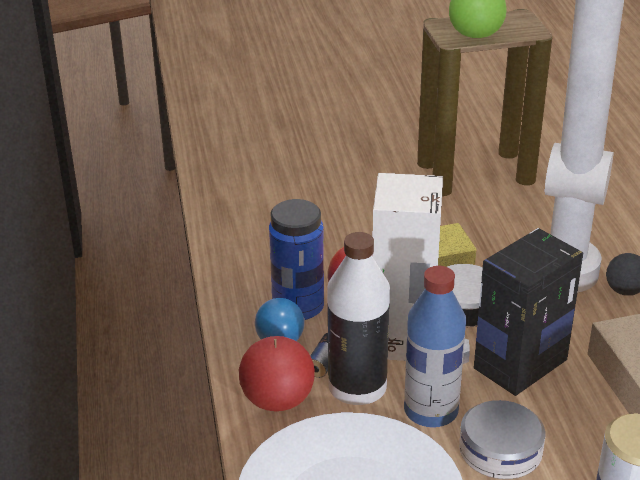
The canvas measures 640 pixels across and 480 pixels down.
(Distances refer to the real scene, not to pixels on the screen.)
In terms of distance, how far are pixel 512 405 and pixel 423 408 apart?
9.2 cm

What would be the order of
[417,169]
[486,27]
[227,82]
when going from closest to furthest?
1. [486,27]
2. [417,169]
3. [227,82]

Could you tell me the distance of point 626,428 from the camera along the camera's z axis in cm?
104.4

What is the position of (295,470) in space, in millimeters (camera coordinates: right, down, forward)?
(-25, 232, 1163)

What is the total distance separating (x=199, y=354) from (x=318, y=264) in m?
1.080

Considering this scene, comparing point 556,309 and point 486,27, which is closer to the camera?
point 556,309

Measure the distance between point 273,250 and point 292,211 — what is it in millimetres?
50

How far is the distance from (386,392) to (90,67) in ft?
7.745

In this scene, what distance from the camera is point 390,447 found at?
3.875 ft

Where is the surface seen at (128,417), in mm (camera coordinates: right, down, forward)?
(-366, 339, 2210)

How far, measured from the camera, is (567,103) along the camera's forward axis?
4.148 ft

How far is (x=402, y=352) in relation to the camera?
1.297 m

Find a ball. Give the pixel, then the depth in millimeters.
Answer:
[279,319], 1289 millimeters

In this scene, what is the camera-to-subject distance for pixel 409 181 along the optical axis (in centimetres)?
123.1

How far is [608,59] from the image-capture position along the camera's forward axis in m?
1.205

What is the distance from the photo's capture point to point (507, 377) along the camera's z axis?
1.252 m

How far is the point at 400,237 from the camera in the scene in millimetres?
1206

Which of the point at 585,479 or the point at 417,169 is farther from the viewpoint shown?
the point at 417,169

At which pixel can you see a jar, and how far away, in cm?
(297,255), 130.1 cm
